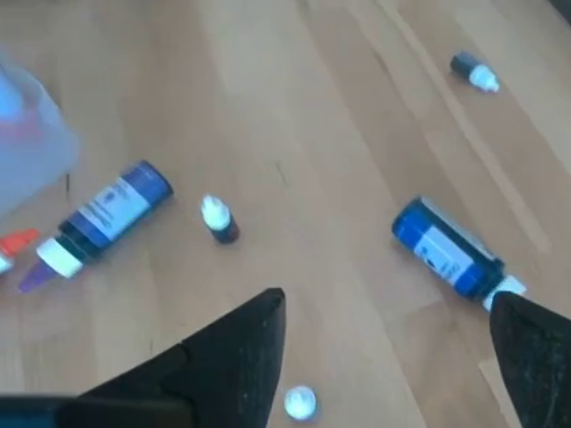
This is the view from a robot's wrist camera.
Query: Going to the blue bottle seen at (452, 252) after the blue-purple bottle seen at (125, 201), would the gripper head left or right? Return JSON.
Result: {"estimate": "right"}
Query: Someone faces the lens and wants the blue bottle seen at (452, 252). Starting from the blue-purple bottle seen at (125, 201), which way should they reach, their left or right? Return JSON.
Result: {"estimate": "left"}
